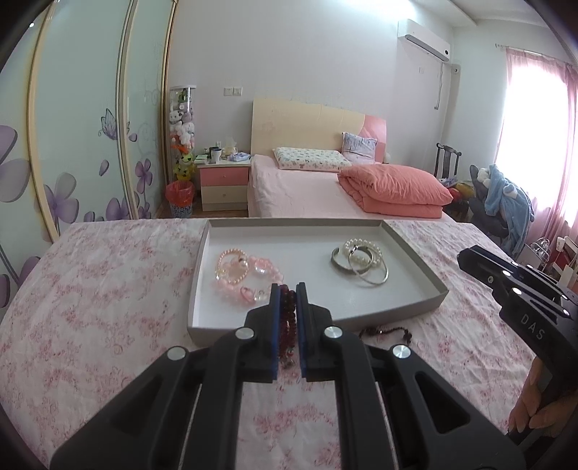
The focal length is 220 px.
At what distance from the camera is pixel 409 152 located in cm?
242.5

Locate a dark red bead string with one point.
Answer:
[287, 325]

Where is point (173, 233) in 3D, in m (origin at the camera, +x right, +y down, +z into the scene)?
(-0.206, -0.005, 0.361)

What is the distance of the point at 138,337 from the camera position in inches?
7.21

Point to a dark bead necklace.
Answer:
[390,331]

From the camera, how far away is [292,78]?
1770mm

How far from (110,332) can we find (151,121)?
1.925m

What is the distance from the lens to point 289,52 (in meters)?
1.613

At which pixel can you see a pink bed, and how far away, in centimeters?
[307,187], 145.2 centimeters

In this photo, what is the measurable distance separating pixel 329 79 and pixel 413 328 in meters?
2.352

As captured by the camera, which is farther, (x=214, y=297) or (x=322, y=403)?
(x=214, y=297)

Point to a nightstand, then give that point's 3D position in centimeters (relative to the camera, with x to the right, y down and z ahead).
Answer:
(224,180), at (-55.5, -48.4, 184.8)

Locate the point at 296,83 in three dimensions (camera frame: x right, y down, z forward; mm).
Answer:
(85, -1492, 1809)

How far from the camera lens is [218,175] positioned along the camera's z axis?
71.29 inches

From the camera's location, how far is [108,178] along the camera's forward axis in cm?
96.0

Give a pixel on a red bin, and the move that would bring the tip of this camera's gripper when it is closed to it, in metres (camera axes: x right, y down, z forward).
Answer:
[180,198], offset (-0.919, -0.352, 1.586)

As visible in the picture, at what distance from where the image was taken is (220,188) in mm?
1877

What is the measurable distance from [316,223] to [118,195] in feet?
4.433

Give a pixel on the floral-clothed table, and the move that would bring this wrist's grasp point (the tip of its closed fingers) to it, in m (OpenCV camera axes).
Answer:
[108,289], offset (-0.247, 0.039, 0.095)

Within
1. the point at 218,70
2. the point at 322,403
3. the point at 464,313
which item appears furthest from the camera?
the point at 218,70

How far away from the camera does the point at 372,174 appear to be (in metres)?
1.218

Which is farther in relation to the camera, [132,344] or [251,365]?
[132,344]

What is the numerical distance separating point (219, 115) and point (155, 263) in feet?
6.580
